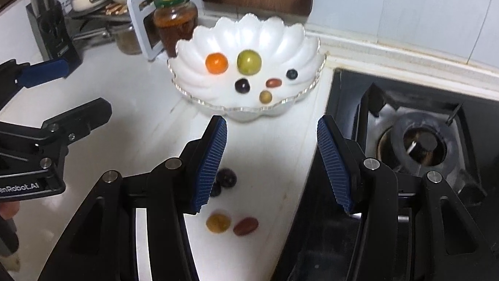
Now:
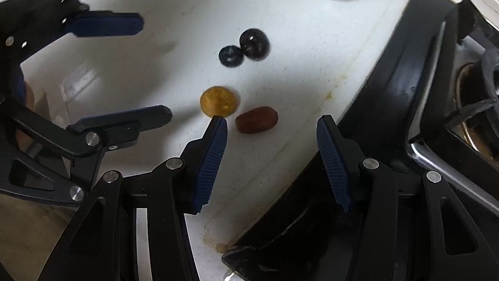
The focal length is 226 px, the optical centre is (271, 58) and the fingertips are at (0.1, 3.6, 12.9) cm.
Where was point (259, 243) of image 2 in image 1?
out of view
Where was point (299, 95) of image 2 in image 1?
[265, 202]
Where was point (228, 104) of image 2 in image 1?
[225, 223]
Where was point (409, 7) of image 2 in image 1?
[330, 98]
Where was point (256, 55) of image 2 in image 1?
[229, 185]
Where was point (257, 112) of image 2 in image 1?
[243, 222]
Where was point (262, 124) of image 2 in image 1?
[249, 228]
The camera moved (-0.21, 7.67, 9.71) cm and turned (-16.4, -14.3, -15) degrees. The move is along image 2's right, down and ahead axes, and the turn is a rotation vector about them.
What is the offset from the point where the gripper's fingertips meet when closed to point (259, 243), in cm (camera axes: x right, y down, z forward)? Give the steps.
Match in image 1: out of view, so can't triangulate
Estimated depth ≈ 10.9 cm
Right of the camera ≈ -0.8 cm
Down from the camera ≈ 11.9 cm
From the fingertips = (right, down, depth) − fingertips = (-0.8, 11.9, 10.9) − (0.1, 3.6, 12.9) = (-0.9, 8.3, -2.0) cm
Between the fingers? no
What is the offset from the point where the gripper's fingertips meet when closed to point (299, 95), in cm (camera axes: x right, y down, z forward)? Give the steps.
Match in image 1: (265, 202)
Lens distortion: too large to triangulate
Estimated depth ≈ 18.9 cm
Right of the camera = (x − centre x) × depth / focal length = (299 − 271) × 18.9 / 226 = 2.3 cm
Down from the camera = (y − centre y) × depth / focal length = (95 − 58) × 18.9 / 226 = 3.1 cm
From the fingertips = (right, down, depth) − fingertips = (2.3, 3.1, 18.9) − (0.1, 3.6, 12.9) = (2.2, -0.5, 6.0) cm
Between the fingers? no
